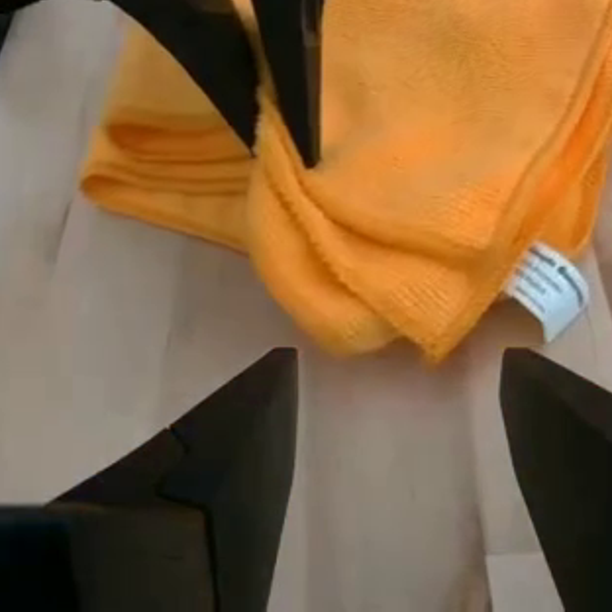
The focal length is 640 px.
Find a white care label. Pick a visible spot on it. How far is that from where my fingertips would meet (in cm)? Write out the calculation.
Where the fingertips would meet: at (411, 371), depth: about 10.9 cm
White care label: at (556, 289), depth: about 18.1 cm
Forward = object depth - fingertip depth = 18.1 - 10.9 = 7.2 cm
Right of the fingertips: about 4.8 cm
Down from the fingertips: about -1.1 cm
Straight-line distance = sqrt(forward^2 + right^2 + down^2) = sqrt(7.2^2 + 4.8^2 + (-1.1)^2) = 8.7 cm
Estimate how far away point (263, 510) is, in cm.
7.8
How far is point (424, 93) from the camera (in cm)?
20.7
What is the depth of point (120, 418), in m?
0.193
